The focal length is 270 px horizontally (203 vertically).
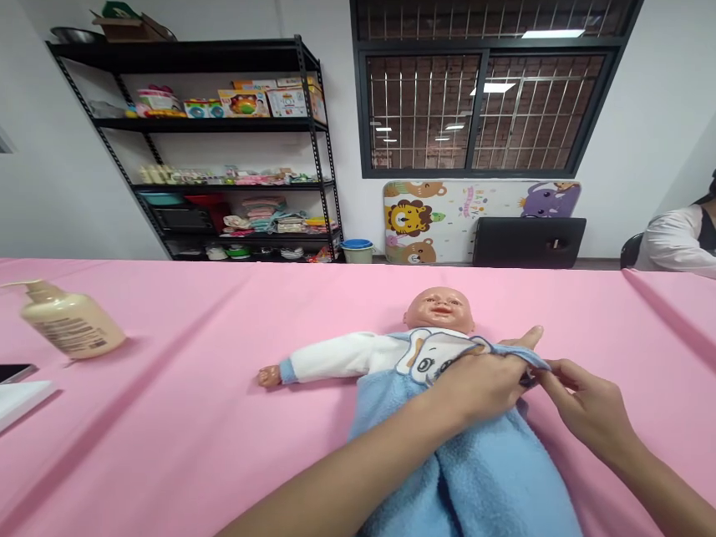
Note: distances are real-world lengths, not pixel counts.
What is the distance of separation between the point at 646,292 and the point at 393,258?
6.199 feet

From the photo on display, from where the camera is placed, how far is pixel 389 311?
1.723 ft

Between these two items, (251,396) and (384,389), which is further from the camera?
(251,396)

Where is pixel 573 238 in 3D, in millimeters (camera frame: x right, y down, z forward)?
(1948, -363, 2173)

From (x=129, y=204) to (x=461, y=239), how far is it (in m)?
2.728

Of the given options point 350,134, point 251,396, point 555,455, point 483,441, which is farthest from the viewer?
point 350,134

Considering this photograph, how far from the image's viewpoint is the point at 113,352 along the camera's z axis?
0.512m

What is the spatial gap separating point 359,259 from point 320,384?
77.99 inches

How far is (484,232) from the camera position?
226.9 centimetres

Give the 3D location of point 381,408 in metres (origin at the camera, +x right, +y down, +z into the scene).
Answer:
(0.025, 0.192, 0.265)

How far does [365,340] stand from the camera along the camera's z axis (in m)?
0.389

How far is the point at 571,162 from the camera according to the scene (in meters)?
1.966

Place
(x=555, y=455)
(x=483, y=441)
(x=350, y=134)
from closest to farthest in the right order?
(x=483, y=441) < (x=555, y=455) < (x=350, y=134)

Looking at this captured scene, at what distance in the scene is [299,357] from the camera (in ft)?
1.256

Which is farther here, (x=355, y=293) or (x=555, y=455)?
(x=355, y=293)

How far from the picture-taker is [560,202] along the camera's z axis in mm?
2078

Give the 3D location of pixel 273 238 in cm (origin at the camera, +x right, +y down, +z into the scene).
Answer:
(-70.9, -33.6, 246.9)

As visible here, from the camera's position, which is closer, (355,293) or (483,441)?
(483,441)

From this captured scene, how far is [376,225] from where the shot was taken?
2314 millimetres

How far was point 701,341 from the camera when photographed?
0.374 metres

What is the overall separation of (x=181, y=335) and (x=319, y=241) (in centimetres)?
186.5

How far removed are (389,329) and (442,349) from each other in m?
0.187

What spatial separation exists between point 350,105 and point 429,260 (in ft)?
5.292
